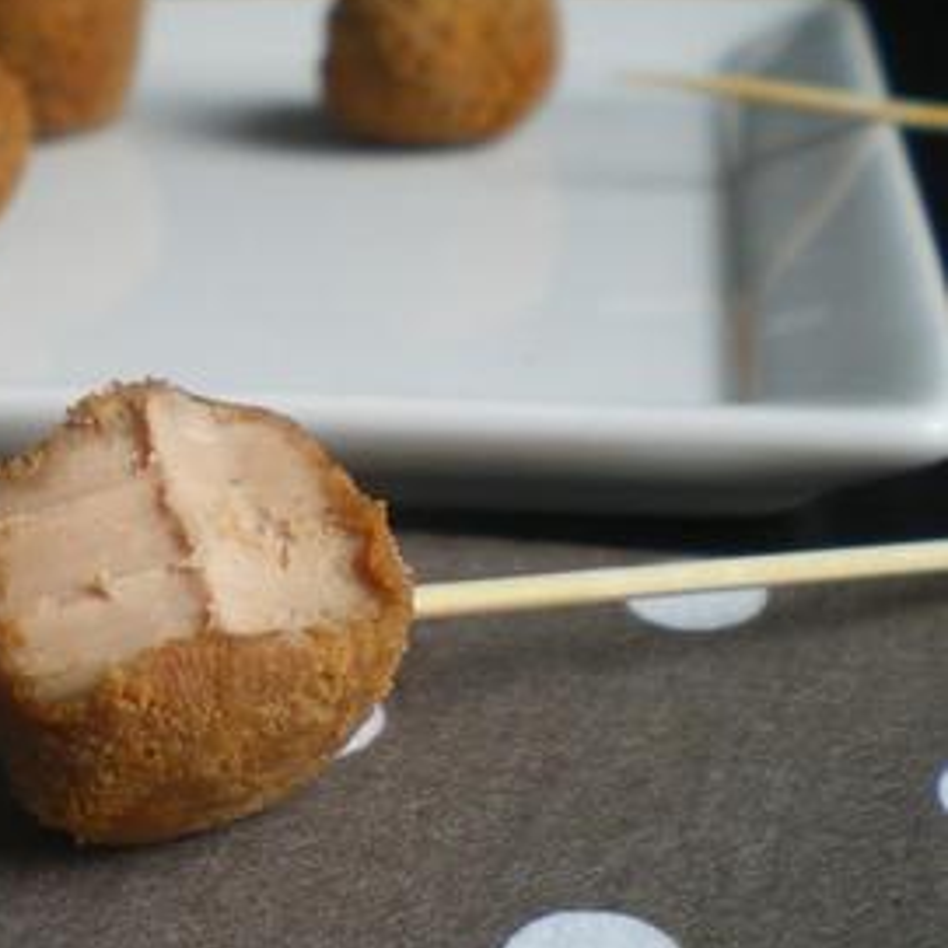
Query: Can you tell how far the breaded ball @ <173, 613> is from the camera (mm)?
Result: 225
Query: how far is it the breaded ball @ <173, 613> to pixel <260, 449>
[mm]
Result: 17
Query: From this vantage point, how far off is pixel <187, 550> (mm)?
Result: 227
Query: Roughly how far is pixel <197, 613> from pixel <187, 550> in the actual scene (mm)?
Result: 5
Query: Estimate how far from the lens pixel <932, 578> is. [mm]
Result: 252
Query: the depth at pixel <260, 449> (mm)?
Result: 237
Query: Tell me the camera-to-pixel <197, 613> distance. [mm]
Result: 224
